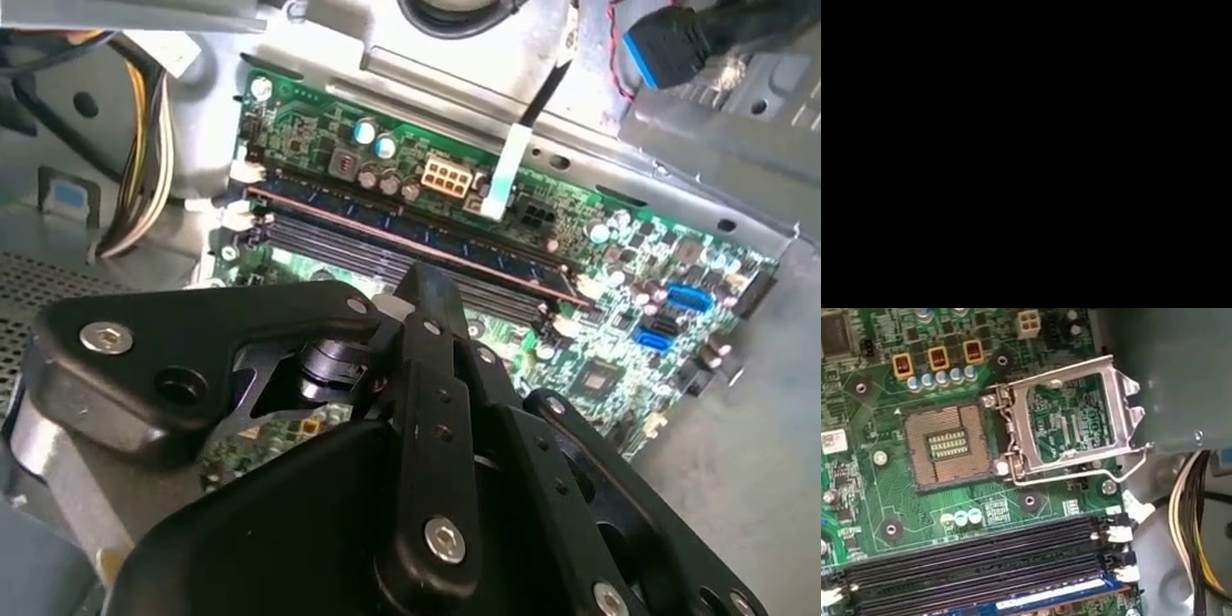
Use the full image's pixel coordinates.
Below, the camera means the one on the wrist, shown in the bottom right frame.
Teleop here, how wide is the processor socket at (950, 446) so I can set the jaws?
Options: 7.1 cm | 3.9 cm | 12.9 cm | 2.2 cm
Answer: 3.9 cm
